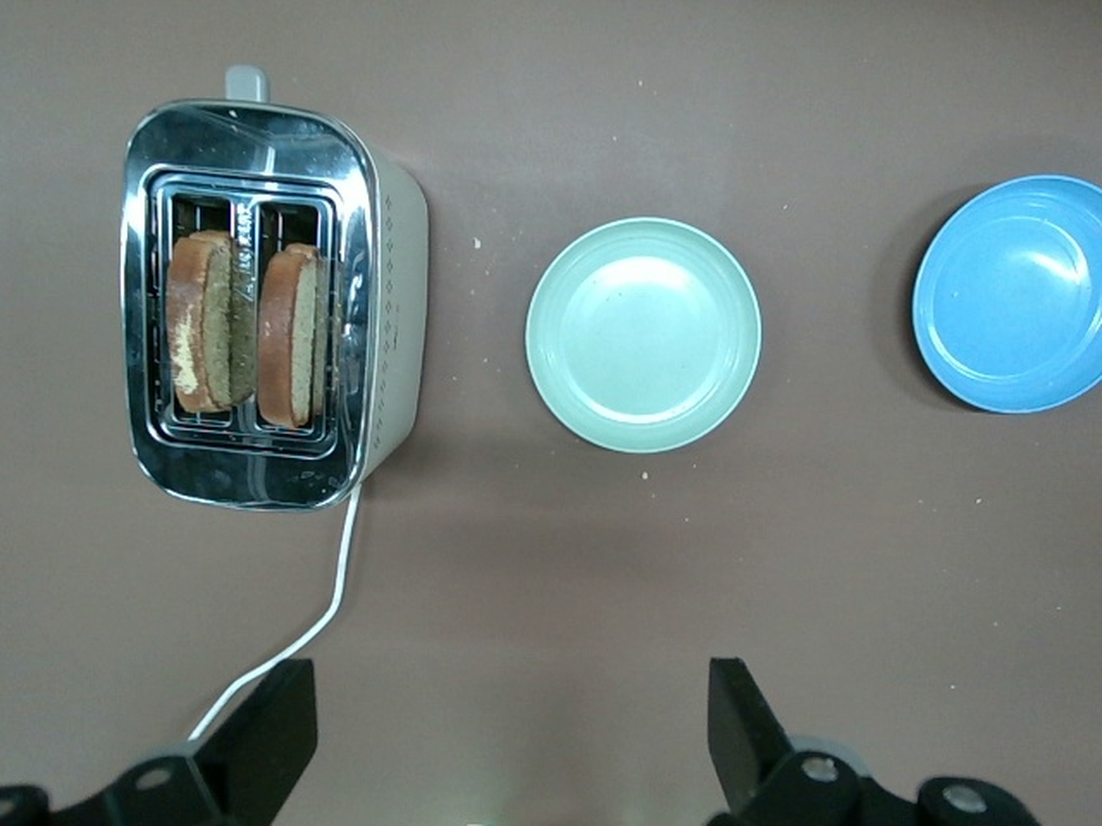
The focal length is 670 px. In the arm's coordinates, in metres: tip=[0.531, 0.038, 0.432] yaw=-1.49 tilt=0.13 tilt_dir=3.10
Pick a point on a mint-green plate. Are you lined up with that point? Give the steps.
Mint-green plate: at (644, 319)
Going straight down, the gripper lands at: (552, 385)
Error right in the picture ≈ 0.081 m
Error up in the picture ≈ 0.056 m
Picture right, in the arm's axes = (cos(yaw), sin(yaw)) = (cos(-1.49), sin(-1.49)) = (0.081, -0.997)
Picture up, in the arm's axes = (-sin(yaw), cos(yaw)) = (0.997, 0.081)
Move = error right * picture right + error up * picture up = 0.081 * (0.081, -0.997) + 0.056 * (0.997, 0.081) = (0.062, -0.076) m
New position = tip + move = (0.531, 0.038) + (0.062, -0.076) = (0.593, -0.038) m
Distance to move = sqrt(0.062^2 + (-0.076)^2) = 0.098 m
Lined up (within 0.02 m)? 0.098 >= 0.02, so no
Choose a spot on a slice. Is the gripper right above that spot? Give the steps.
Slice: at (288, 293)
Going straight down, the gripper lands at: (552, 385)
Error right in the picture ≈ -0.138 m
Error up in the picture ≈ 0.088 m
Picture right, in the arm's axes = (cos(yaw), sin(yaw)) = (cos(-1.49), sin(-1.49)) = (0.081, -0.997)
Picture up, in the arm's axes = (-sin(yaw), cos(yaw)) = (0.997, 0.081)
Move = error right * picture right + error up * picture up = -0.138 * (0.081, -0.997) + 0.088 * (0.997, 0.081) = (0.077, 0.145) m
New position = tip + move = (0.531, 0.038) + (0.077, 0.145) = (0.608, 0.183) m
Distance to move = sqrt(0.077^2 + 0.145^2) = 0.164 m
Lined up (within 0.02 m)? 0.164 >= 0.02, so no
